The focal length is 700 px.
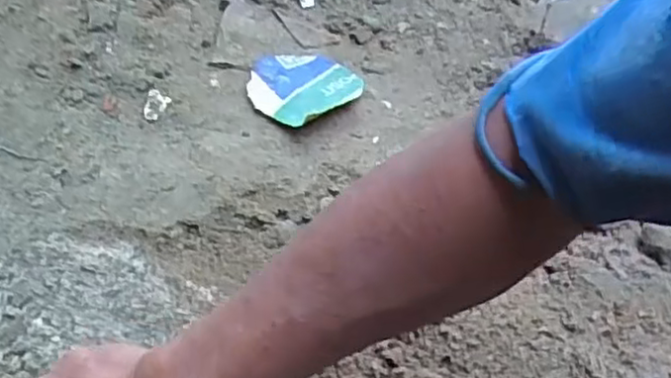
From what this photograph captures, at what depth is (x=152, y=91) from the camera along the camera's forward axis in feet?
2.463

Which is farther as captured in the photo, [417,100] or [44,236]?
[417,100]

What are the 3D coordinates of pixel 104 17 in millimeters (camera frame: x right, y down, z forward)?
(-272, -202, 818)

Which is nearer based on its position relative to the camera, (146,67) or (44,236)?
(44,236)

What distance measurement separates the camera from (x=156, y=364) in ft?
1.144

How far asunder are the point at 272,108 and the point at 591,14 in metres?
0.451

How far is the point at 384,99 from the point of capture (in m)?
0.772

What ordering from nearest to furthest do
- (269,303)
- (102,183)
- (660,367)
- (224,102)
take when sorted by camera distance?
(269,303) → (660,367) → (102,183) → (224,102)

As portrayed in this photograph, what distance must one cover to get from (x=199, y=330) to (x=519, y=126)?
0.182m

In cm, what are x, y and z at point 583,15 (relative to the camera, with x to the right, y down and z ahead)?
(31.8, -22.3, 89.1)

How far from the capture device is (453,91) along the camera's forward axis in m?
0.830

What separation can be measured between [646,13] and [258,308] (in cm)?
20.4

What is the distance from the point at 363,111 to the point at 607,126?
1.663 feet

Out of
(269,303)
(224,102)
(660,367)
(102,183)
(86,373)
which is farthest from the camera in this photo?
(224,102)

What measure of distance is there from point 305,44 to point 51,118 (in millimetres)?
303

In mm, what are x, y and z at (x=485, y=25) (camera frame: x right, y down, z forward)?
(200, -218, 925)

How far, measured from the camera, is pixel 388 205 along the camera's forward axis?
306 mm

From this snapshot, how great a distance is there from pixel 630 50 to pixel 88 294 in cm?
51.1

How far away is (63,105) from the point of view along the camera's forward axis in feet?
2.369

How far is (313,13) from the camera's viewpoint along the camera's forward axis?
0.889 m

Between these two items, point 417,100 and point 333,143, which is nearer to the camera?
point 333,143

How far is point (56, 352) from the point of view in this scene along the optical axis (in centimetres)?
57.9

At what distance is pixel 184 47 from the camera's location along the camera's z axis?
806 millimetres
